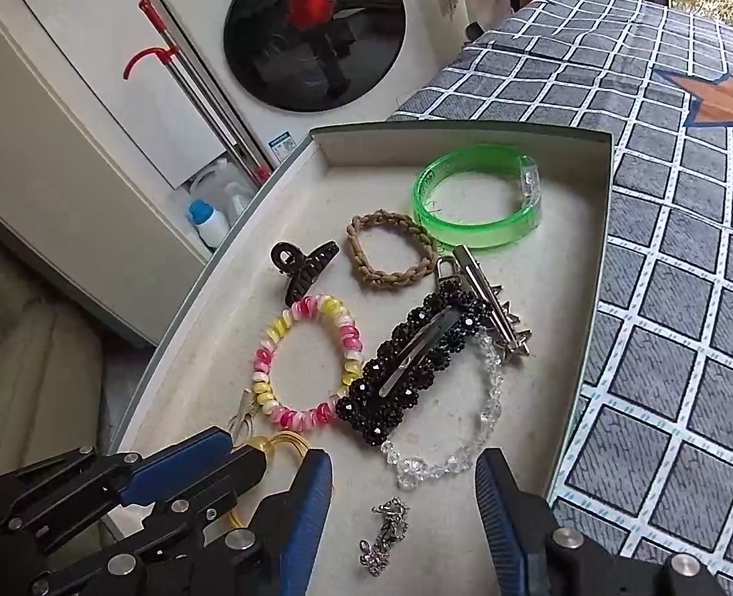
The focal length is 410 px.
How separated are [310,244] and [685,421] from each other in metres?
0.231

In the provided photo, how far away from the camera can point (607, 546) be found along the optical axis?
113mm

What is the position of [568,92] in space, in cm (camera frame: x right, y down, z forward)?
(16.0, -17.8, 28.1)

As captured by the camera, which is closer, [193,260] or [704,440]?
[704,440]

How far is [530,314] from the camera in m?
0.178

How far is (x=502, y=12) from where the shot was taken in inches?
33.46

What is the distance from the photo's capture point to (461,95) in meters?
0.322

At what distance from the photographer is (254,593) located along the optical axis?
0.060 meters

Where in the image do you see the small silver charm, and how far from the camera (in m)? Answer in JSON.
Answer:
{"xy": [383, 534], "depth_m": 0.143}

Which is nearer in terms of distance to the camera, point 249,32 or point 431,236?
point 431,236

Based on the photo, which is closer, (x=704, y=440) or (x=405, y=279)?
(x=704, y=440)

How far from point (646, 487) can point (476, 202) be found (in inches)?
6.85

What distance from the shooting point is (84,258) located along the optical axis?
0.745m

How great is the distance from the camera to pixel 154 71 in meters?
0.715

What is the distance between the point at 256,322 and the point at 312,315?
1.65 inches

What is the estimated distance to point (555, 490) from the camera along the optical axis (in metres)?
0.134

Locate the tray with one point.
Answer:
(581, 328)

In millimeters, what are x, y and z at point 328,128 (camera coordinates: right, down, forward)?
(-30, -126, 288)

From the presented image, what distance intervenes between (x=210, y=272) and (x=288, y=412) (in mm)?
107
